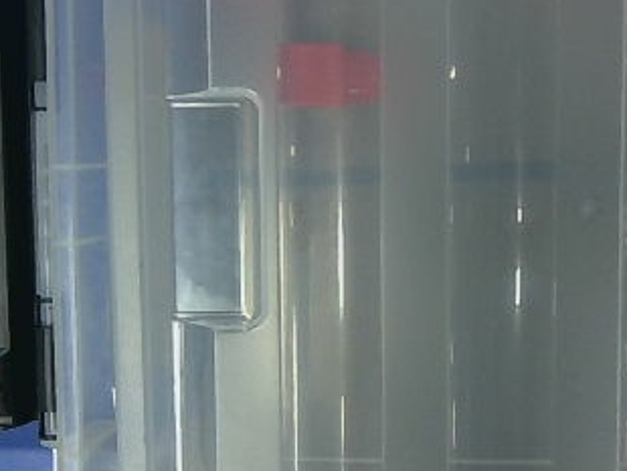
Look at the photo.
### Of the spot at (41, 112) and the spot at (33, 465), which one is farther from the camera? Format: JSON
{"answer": "spot at (33, 465)"}

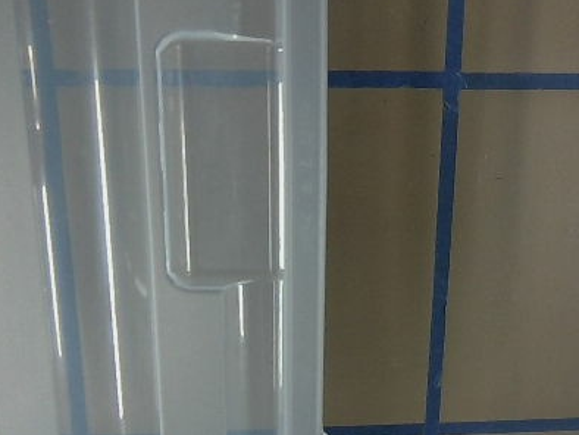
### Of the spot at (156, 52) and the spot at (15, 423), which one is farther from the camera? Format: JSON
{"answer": "spot at (15, 423)"}

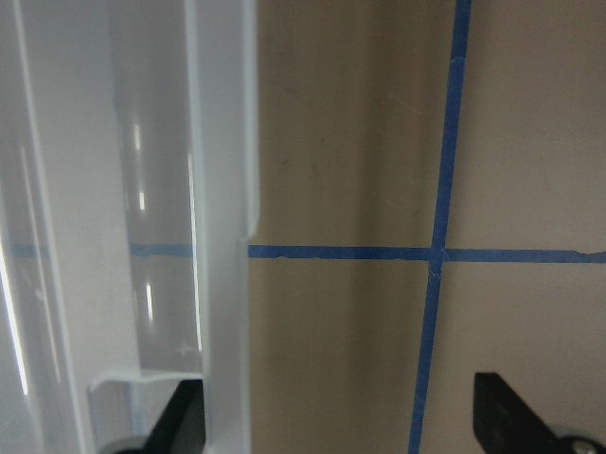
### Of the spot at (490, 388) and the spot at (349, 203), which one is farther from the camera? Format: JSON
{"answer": "spot at (349, 203)"}

